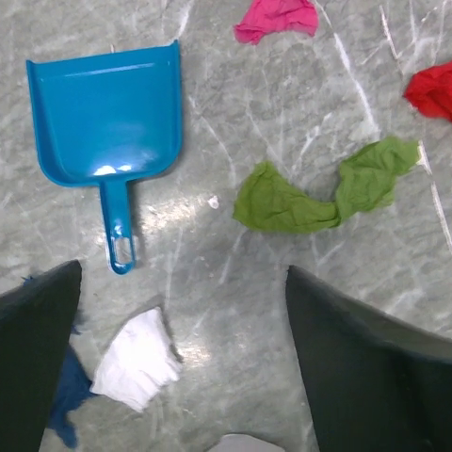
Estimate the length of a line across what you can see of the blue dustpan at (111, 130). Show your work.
True size ≈ 18.0 cm
Endpoints: (102, 55), (128, 271)
Apparent size = sqrt((128 - 102)^2 + (271 - 55)^2) = 218 px
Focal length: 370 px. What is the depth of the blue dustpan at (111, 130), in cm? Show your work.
Depth = focal length * true size / apparent size = 370 * 18.0 / 218 = 30.6 cm
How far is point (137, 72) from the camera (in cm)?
30.6
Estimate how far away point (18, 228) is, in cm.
31.8
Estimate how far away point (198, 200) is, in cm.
31.2
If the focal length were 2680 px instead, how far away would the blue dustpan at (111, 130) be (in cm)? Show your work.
Depth = focal length * true size / apparent size = 2680 * 18.0 / 218 = 221.3 cm
